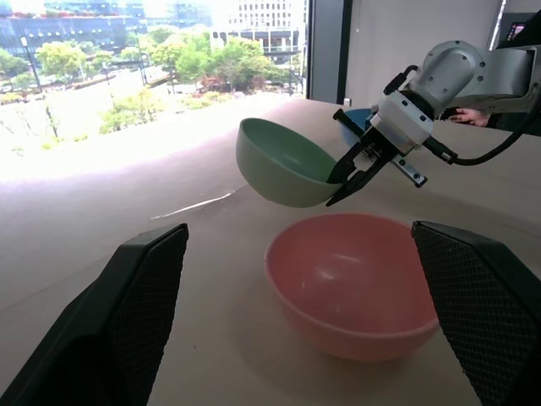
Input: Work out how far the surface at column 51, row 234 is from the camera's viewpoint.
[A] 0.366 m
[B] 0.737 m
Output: A
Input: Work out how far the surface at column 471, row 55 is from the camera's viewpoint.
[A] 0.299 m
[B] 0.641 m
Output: A
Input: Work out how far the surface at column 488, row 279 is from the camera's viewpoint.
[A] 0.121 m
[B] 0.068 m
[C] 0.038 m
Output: B
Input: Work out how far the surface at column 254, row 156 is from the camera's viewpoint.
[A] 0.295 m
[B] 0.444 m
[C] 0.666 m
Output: A
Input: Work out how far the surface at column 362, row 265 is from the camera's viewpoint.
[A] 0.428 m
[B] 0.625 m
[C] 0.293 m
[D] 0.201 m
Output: C
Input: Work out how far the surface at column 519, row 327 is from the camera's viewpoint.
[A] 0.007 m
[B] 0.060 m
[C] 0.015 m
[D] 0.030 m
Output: B
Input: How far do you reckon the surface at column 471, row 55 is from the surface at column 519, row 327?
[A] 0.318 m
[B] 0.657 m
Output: A
